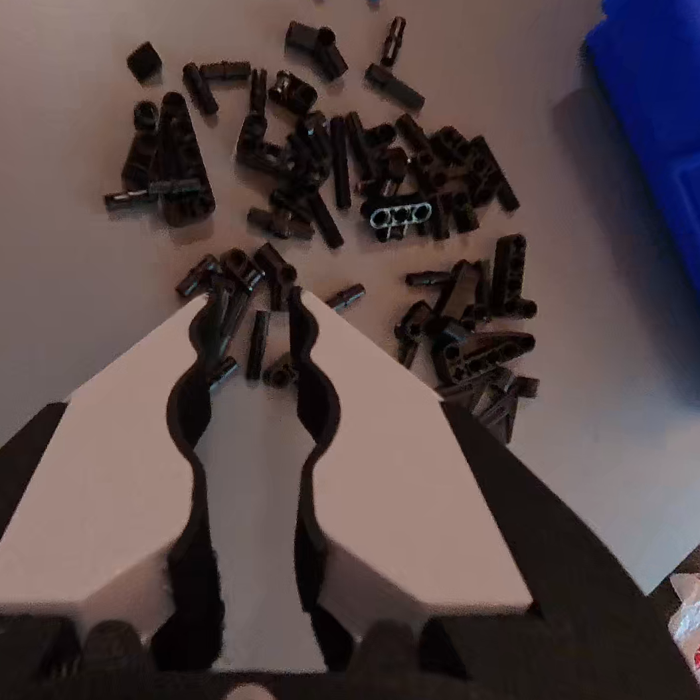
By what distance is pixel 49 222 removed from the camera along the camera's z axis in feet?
0.490

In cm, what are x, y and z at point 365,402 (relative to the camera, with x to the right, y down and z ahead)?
(0.1, 0.9, 9.6)

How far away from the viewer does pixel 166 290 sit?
0.166 m

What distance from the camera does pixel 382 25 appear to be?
0.644 feet

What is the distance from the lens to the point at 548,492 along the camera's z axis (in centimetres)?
8.4

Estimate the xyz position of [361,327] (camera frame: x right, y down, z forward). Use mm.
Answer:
(1, -9, 197)

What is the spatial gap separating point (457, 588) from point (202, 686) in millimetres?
33

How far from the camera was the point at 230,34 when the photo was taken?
6.78 inches

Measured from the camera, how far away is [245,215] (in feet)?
0.579

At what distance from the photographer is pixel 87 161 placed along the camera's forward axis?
15.4 centimetres

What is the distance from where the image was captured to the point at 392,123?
0.655 ft

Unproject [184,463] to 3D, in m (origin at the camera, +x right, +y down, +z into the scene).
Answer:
(-0.026, 0.017, 0.078)

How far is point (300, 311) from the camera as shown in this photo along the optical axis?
12.3 centimetres
